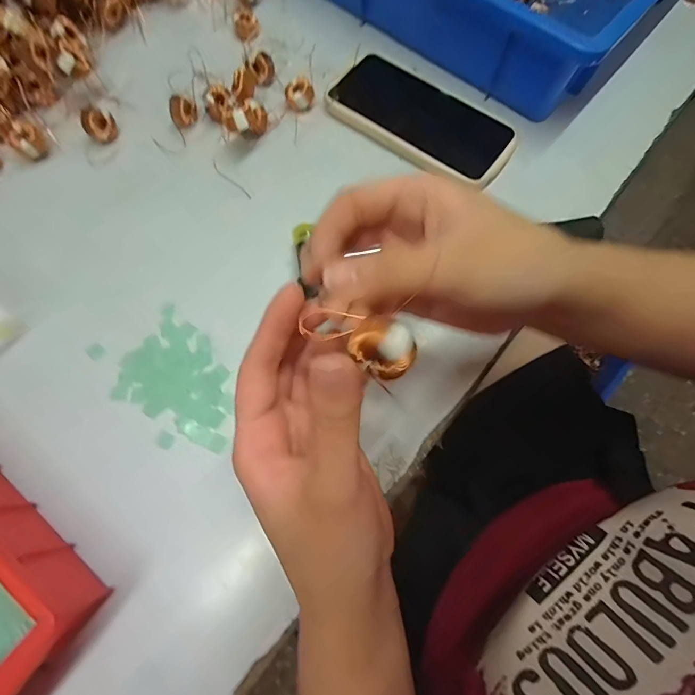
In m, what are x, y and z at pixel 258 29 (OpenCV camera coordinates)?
(-0.084, -0.298, 0.366)

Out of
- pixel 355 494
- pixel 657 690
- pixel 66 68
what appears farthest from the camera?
pixel 66 68

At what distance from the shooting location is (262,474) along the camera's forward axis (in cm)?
16.3

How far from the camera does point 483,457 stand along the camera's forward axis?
403 mm

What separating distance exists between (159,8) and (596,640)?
59.0 cm

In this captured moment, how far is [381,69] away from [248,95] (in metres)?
0.127

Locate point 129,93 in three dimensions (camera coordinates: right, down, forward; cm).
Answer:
(-19.4, -22.5, 34.5)

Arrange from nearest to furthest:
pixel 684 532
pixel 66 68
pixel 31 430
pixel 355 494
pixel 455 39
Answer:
pixel 355 494 < pixel 684 532 < pixel 31 430 < pixel 66 68 < pixel 455 39

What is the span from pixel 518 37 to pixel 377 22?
15.1 centimetres

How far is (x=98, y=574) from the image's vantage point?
0.226 meters

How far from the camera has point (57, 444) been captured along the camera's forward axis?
253 millimetres

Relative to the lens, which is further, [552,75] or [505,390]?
[505,390]

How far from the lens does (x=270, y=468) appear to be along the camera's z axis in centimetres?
16.2

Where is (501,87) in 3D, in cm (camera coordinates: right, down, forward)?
(13.9, -23.6, 35.3)

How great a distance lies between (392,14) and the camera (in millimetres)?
368

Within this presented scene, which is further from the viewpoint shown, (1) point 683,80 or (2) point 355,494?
(1) point 683,80

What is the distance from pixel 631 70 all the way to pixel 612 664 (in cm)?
62.3

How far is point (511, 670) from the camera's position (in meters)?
0.195

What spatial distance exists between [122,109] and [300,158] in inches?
6.31

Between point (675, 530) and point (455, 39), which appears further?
point (455, 39)

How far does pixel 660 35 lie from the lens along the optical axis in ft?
1.460

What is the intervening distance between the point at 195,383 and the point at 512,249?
21.3cm

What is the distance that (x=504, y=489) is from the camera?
1.286ft
